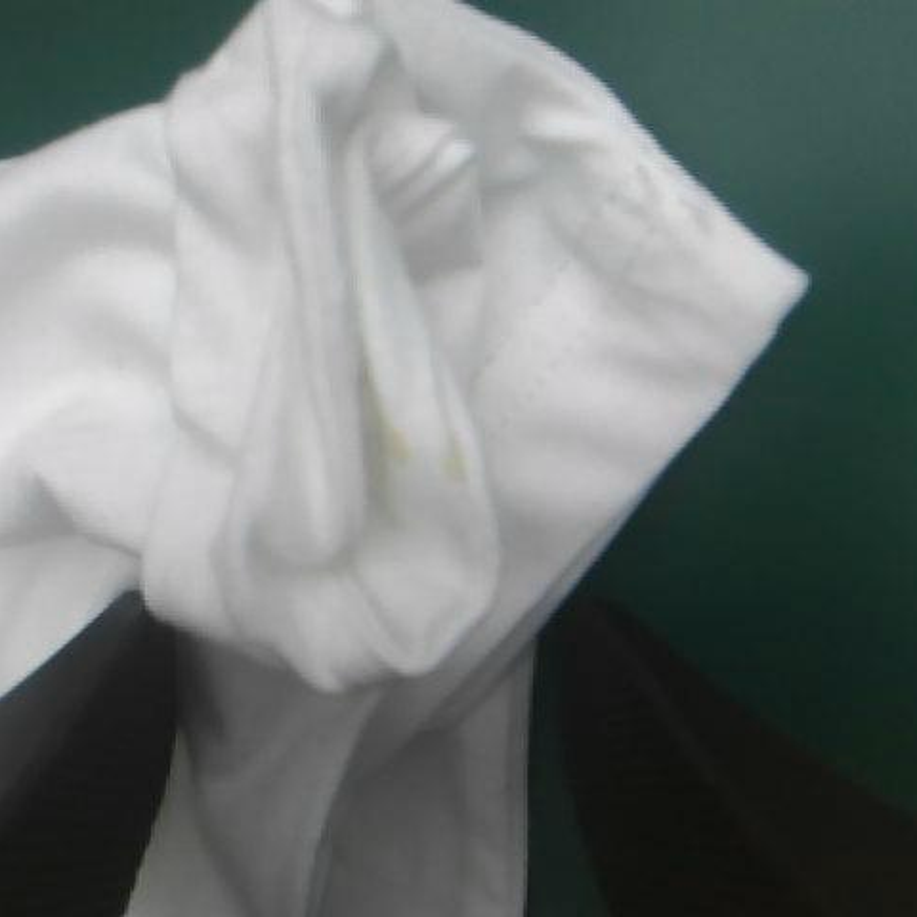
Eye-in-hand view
How far is the cloth near x=321, y=352 laterally from where the fingertips are?
0.2 in left.
Camera distance of the cloth near x=321, y=352?
3.5 in.
In the wrist camera, up or down from the end effector centerline, how far is the cloth near x=321, y=352?
1.9 in up.
